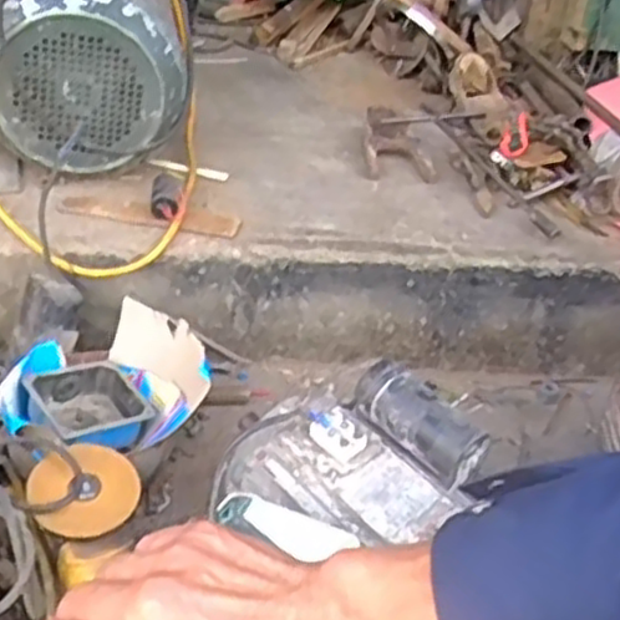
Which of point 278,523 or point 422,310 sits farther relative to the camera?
point 422,310

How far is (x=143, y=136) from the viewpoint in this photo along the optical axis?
3.590 feet

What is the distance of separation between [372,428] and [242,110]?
0.793 metres

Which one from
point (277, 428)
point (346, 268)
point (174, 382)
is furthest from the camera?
point (346, 268)

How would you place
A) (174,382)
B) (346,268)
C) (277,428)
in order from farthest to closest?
1. (346,268)
2. (174,382)
3. (277,428)

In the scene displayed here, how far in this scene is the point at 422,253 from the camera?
1085 mm

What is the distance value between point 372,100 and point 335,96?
0.085 metres

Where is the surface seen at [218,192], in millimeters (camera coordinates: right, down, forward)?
(-124, -160, 1163)

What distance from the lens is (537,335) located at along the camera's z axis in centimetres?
113.0

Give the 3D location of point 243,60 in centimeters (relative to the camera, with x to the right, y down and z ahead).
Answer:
(-12.7, -47.6, 161.3)

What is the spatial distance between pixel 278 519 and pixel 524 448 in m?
0.445

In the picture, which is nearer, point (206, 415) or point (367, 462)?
point (367, 462)

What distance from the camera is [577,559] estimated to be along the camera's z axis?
33.2 cm

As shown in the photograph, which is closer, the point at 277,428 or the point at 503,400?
the point at 277,428

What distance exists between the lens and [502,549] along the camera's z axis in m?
0.349

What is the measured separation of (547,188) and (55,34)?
69.0 cm

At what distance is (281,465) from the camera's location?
79.1 centimetres

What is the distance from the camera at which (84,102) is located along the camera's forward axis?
41.65 inches

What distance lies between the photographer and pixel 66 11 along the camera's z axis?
99.7 centimetres

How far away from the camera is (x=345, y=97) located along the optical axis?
1536 millimetres

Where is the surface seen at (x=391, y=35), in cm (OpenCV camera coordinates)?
(15.5, -52.3, 160.3)

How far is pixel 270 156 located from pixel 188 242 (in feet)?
0.933

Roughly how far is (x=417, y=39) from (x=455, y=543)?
133.0 cm
